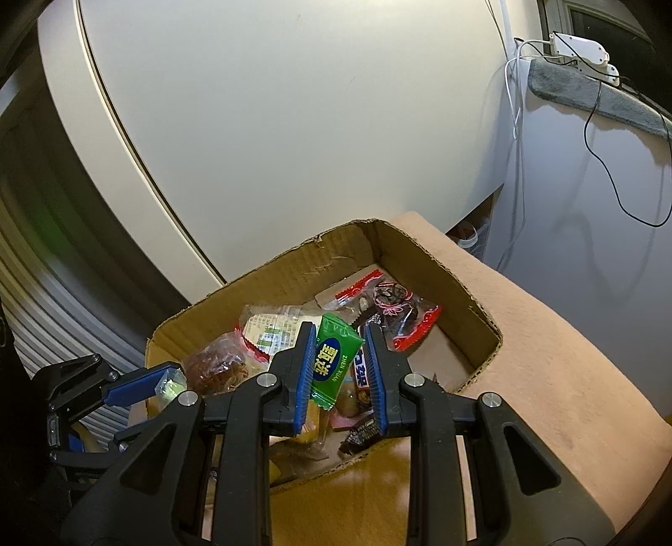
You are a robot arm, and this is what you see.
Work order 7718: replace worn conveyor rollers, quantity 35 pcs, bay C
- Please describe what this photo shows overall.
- A black gripper with blue pads on its jaws reaches toward an open box of assorted wrapped snacks on a tan surface. A green packet is between the jaws. Behind the box are a large pale panel and a wall with cables hanging near a window.
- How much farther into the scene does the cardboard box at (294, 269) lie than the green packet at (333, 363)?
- 13 cm.
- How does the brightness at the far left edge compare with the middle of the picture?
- The far left edge is darker.
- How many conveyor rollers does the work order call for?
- The work order calls for 35 pcs.
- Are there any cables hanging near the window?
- Yes, there are.
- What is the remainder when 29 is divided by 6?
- The remainder is 5.
